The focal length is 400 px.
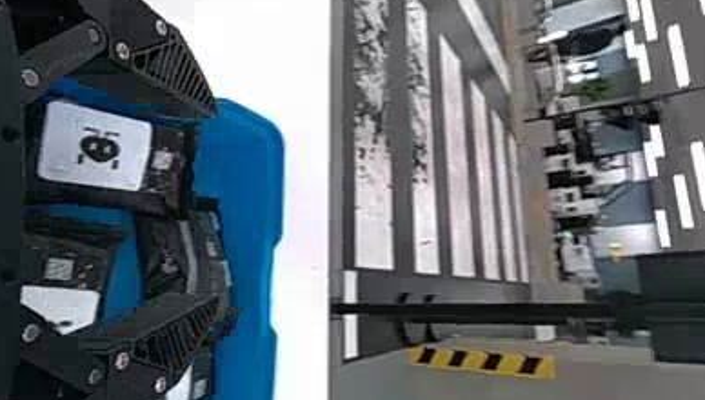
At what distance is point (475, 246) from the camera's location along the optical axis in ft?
12.713

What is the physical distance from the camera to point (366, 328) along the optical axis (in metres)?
2.051

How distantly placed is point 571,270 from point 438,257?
452.6 cm

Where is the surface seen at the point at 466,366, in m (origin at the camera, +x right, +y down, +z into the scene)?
(0.642, 0.941, 2.211)

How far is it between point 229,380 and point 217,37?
0.367 metres

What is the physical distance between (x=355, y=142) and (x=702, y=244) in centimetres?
529.6

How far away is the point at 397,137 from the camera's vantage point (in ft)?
8.805

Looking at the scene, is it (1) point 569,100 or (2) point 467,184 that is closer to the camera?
(2) point 467,184

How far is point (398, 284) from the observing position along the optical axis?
2434 millimetres

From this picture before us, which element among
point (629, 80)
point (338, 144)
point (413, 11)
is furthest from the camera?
point (629, 80)

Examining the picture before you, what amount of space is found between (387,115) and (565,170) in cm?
535.4

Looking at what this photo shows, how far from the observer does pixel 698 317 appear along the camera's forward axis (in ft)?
3.708

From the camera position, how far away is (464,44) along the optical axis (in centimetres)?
456.3

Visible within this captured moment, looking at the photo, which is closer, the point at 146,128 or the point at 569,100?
the point at 146,128

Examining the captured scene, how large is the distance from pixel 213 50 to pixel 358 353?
70.76 inches

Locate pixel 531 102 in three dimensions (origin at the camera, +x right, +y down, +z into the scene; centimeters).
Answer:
(314.8, -171.3, 692.6)

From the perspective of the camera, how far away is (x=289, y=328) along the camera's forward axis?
48.7 centimetres

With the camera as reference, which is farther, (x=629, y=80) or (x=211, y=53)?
(x=629, y=80)

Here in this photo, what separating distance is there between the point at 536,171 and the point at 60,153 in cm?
716.1

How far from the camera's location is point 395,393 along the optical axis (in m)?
2.213

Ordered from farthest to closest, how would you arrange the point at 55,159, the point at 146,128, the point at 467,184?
1. the point at 467,184
2. the point at 146,128
3. the point at 55,159

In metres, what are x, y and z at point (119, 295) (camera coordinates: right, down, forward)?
(-0.193, 0.079, 0.323)

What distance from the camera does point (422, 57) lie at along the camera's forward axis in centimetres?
334.0
